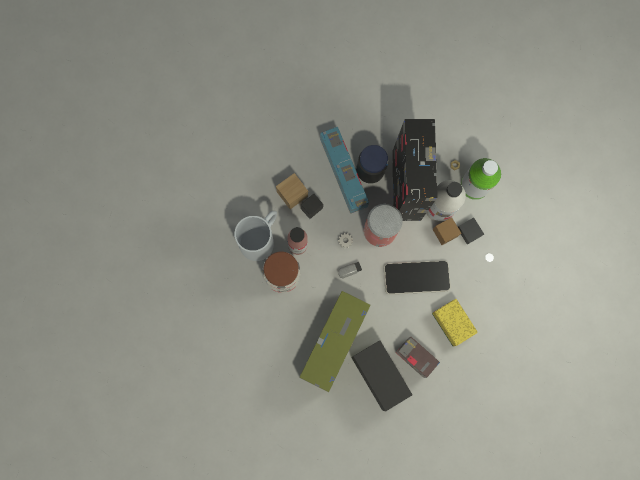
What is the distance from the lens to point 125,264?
1617 millimetres

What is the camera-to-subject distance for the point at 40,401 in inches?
61.31

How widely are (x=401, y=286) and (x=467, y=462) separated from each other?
0.397 m

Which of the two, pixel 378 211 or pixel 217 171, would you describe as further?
pixel 217 171

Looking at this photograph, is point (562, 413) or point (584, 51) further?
point (584, 51)

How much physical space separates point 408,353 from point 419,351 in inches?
0.94

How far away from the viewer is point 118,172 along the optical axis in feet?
5.435

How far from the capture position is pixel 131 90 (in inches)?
66.72

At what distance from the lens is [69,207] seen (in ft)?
5.377

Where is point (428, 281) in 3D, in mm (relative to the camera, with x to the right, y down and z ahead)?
(239, 91, 1615)

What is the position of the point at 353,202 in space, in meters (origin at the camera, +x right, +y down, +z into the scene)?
(0.074, -0.082, 1.609)

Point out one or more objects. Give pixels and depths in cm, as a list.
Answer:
- box [417, 357]: 154.5 cm

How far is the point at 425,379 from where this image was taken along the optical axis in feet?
5.191

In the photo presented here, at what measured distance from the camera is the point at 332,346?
4.981 feet

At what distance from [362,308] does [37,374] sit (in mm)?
709

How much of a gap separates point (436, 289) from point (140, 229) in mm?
670

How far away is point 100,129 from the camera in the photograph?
1675 mm
